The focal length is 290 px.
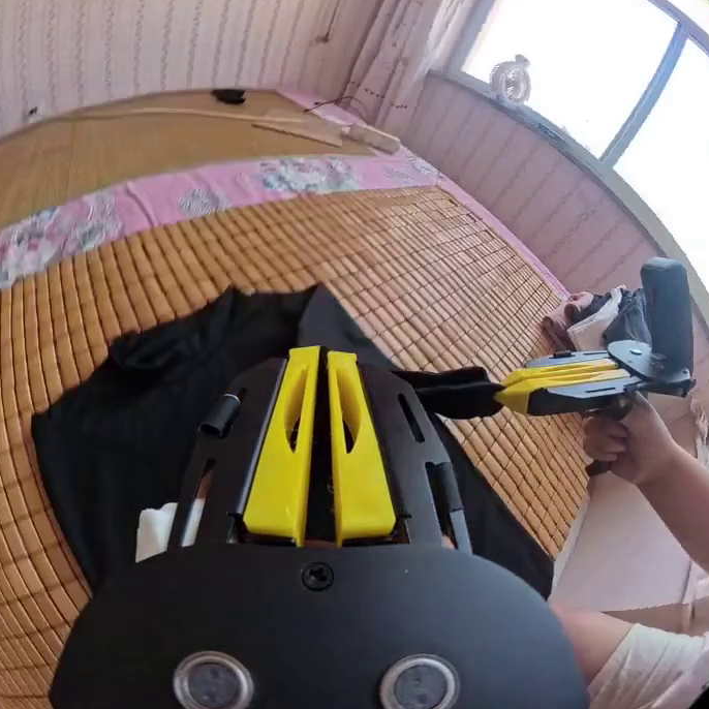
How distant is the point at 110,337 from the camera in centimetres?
28.3

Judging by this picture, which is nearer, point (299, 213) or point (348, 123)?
point (299, 213)

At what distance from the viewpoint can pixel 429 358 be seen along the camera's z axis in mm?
457

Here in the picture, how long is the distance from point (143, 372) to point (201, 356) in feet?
0.24

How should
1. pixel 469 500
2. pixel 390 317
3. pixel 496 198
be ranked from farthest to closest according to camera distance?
pixel 496 198
pixel 390 317
pixel 469 500

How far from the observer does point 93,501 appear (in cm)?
19.3

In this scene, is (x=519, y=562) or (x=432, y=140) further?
(x=432, y=140)

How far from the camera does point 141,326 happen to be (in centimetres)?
30.8

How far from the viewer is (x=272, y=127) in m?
0.76

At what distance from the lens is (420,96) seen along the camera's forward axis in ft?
4.19

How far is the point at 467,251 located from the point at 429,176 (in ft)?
1.49

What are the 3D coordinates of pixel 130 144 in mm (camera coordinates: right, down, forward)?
(-599, -578, 509)

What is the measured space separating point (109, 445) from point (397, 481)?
0.32m

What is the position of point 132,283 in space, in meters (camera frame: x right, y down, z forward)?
(-0.315, -0.101, 0.331)

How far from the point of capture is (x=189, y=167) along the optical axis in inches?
20.39

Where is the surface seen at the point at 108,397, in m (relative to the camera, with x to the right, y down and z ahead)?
(-0.271, 0.049, 0.246)

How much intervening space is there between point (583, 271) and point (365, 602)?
1751 mm

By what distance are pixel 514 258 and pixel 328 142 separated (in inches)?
28.10

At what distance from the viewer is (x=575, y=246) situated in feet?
3.90

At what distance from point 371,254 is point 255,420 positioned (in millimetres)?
513

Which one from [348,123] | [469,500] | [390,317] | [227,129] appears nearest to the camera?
[469,500]

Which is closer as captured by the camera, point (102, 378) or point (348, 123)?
point (102, 378)

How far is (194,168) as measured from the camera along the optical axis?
0.52 m
